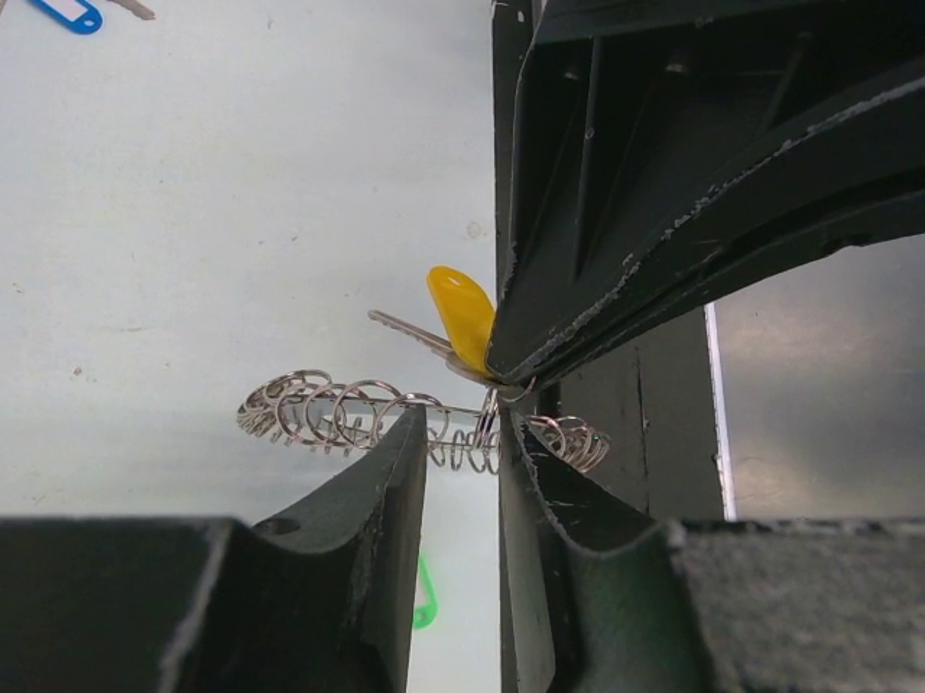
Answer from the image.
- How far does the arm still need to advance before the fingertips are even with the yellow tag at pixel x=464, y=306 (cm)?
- 2.2 cm ahead.
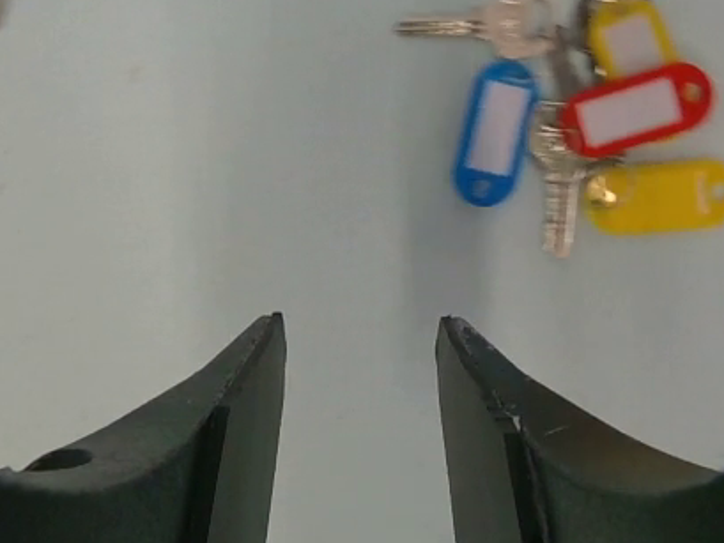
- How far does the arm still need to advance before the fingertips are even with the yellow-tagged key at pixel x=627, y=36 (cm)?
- 11.5 cm ahead.
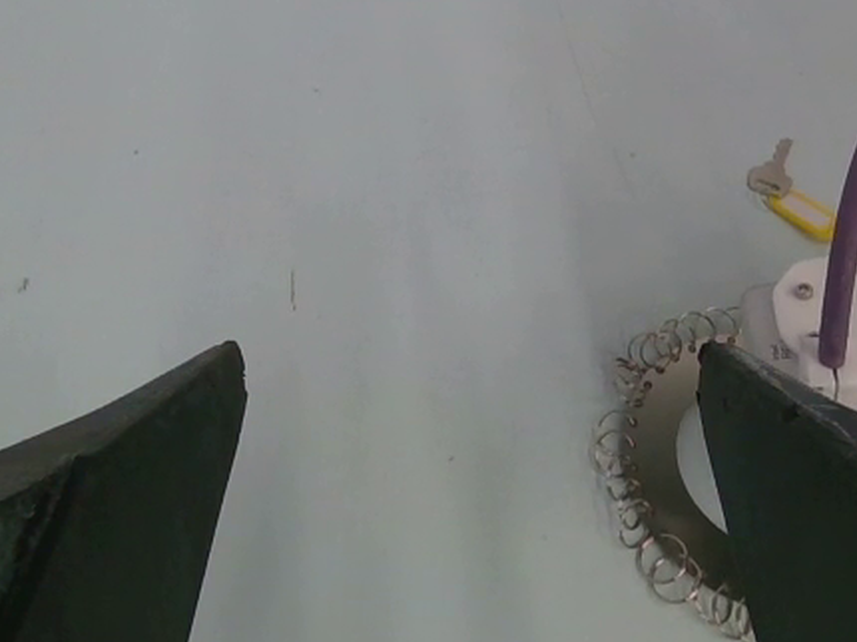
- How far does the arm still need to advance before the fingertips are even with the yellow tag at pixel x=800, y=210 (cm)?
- 24.3 cm ahead.
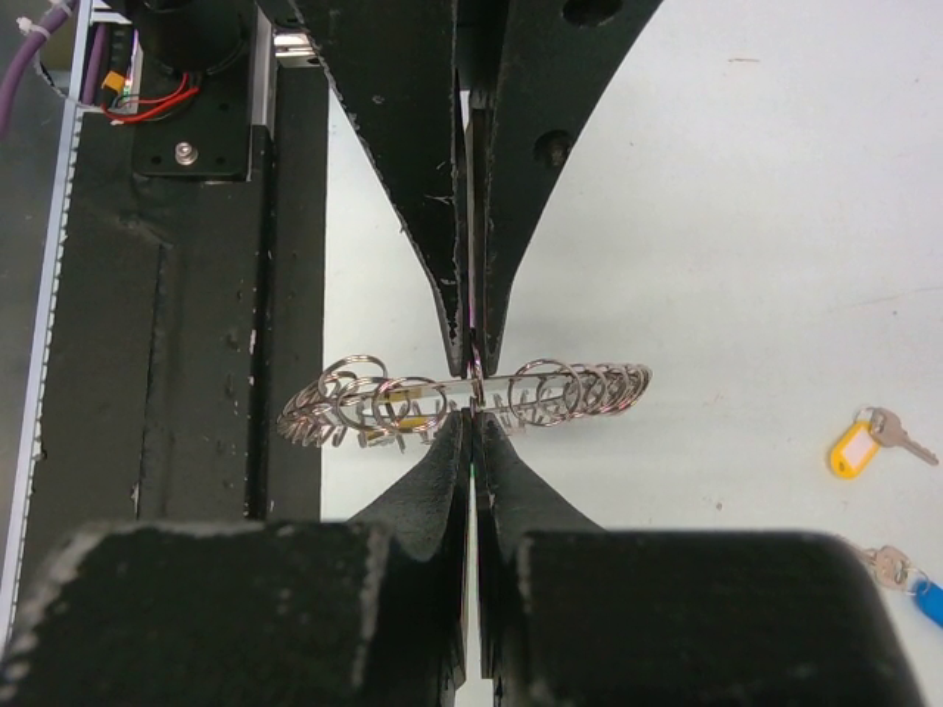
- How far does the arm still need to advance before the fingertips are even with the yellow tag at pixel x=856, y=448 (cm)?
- 11.0 cm ahead.
